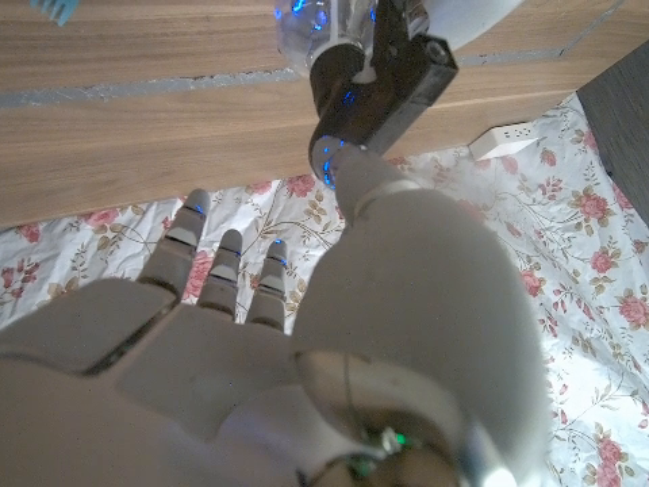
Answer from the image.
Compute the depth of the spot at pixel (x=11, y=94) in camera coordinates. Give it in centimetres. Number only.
26.6
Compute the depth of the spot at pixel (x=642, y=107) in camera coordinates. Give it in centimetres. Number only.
149.8
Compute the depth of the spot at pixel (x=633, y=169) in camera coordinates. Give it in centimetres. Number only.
148.9
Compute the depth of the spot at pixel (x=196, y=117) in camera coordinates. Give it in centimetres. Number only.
37.8
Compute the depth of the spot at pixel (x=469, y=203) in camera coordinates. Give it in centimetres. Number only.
72.2
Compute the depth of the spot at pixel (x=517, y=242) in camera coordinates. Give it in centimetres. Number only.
70.6
